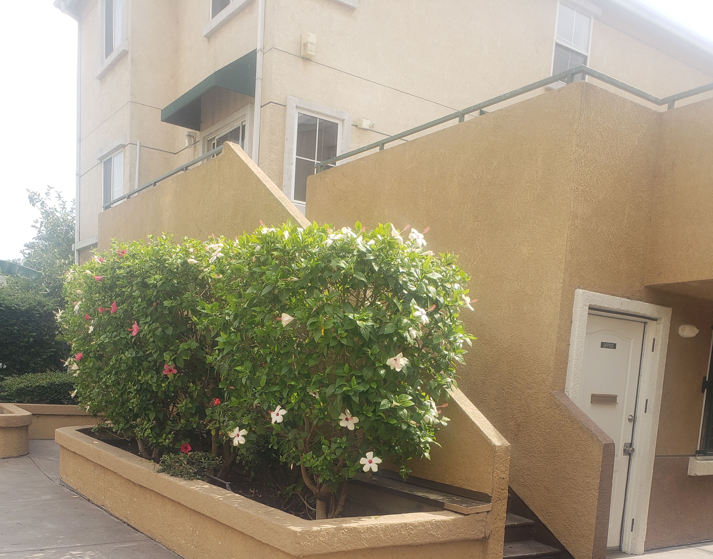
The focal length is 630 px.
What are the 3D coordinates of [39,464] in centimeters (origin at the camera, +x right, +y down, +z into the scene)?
(-425, 248, 848)

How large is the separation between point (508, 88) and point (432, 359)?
27.7 feet

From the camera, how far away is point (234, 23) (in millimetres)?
10383

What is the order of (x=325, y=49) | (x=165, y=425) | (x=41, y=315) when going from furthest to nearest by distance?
(x=41, y=315) > (x=325, y=49) > (x=165, y=425)

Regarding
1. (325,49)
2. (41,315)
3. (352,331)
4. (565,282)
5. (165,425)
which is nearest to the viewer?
(352,331)

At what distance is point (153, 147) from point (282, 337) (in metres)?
9.14

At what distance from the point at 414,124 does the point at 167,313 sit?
6367mm

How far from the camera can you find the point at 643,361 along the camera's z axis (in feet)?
20.7

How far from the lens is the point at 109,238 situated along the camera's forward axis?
12.1 metres

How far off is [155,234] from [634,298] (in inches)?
294

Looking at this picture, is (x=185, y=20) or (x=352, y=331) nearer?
(x=352, y=331)

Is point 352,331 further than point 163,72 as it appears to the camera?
No

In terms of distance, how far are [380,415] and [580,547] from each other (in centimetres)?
216

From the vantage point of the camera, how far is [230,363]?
4922 mm

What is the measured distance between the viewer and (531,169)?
579 cm

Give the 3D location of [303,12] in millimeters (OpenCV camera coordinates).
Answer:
(-798, -4039, 9562)

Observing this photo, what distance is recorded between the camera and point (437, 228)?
22.0 ft

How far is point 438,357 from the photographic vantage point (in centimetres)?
478

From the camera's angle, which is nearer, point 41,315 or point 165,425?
point 165,425

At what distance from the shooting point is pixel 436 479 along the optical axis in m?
5.10

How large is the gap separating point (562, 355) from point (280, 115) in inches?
230

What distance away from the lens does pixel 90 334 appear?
7000mm

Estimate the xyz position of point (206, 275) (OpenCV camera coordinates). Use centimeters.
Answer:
(-144, -3, 605)
